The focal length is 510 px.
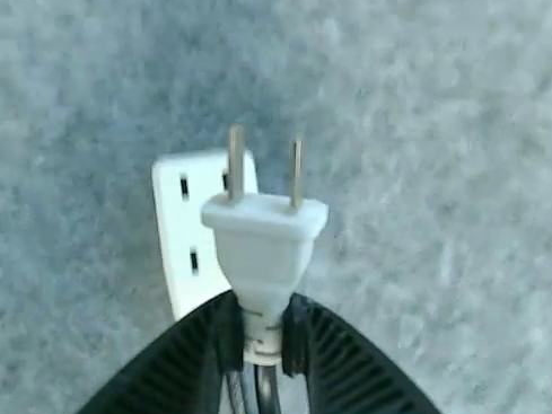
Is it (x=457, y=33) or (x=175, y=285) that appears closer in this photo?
(x=175, y=285)

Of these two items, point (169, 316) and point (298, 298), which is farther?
point (169, 316)

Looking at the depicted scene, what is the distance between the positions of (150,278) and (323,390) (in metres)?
0.075

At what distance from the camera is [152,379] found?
0.095 metres

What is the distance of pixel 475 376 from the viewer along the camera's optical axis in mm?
162

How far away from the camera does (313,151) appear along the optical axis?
0.539 feet

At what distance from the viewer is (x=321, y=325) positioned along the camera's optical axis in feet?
0.378

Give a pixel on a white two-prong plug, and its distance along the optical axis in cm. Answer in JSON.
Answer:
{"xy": [263, 236], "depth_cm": 10.6}

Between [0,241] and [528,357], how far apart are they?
16.7cm

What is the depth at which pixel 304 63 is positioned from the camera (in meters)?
0.167

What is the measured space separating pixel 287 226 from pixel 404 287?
2.94 inches

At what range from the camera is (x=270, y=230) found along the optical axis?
0.343 ft

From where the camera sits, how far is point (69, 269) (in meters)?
0.152

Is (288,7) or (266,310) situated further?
(288,7)

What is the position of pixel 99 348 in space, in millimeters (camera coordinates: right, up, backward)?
(-51, -41, -149)

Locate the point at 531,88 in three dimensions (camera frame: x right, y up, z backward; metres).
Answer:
(0.087, 0.041, -0.171)

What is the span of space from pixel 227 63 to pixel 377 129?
0.053 m

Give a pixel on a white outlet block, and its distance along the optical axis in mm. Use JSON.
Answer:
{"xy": [181, 225], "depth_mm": 145}

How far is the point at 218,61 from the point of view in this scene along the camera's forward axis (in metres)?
0.165
